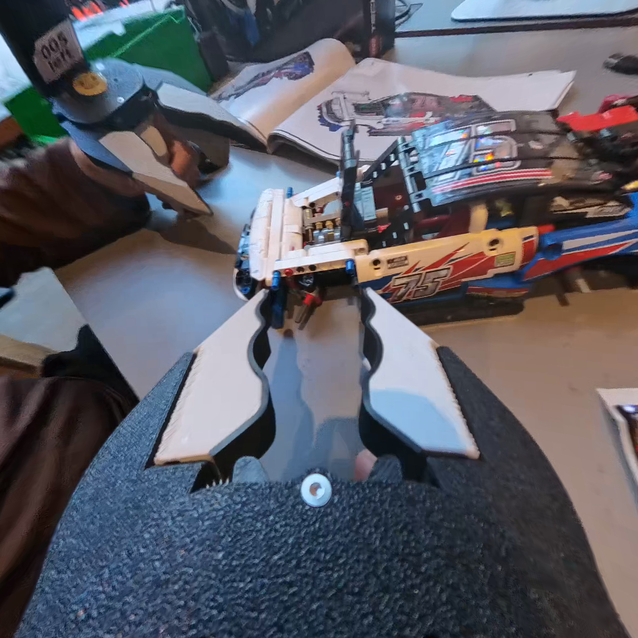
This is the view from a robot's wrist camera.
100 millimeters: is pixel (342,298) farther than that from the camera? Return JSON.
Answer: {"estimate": true}
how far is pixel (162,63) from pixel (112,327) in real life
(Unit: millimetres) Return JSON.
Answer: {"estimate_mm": 465}
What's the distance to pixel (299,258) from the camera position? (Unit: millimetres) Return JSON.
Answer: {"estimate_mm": 174}
